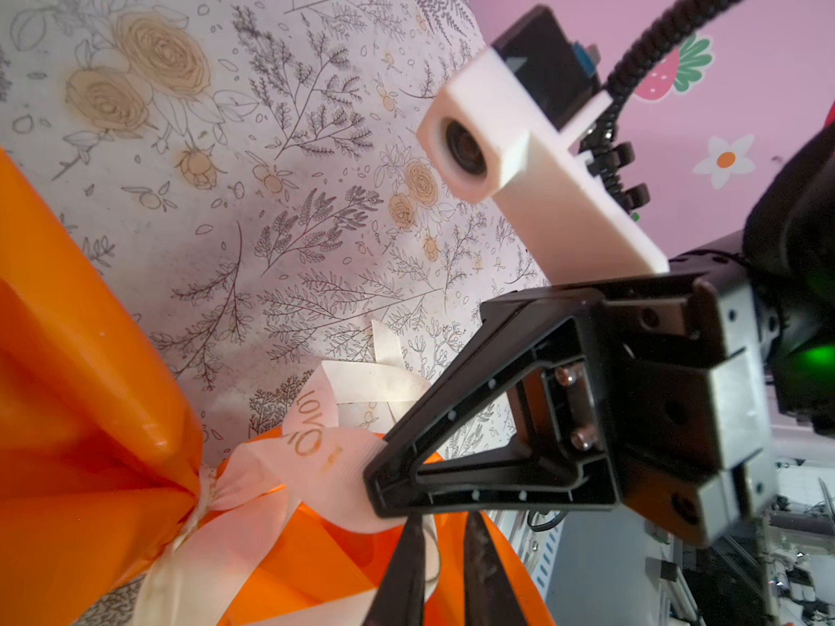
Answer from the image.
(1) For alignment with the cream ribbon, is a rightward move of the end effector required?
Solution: no
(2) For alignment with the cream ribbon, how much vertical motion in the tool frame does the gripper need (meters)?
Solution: down by 0.032 m
